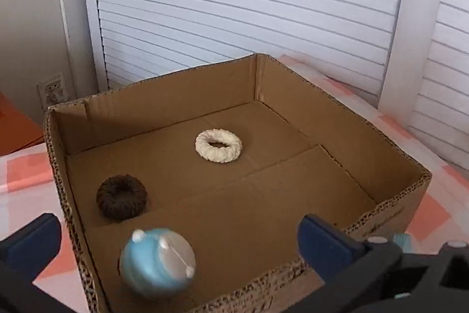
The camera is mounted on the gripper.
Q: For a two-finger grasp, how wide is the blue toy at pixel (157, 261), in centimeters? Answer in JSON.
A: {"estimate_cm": 4.7}
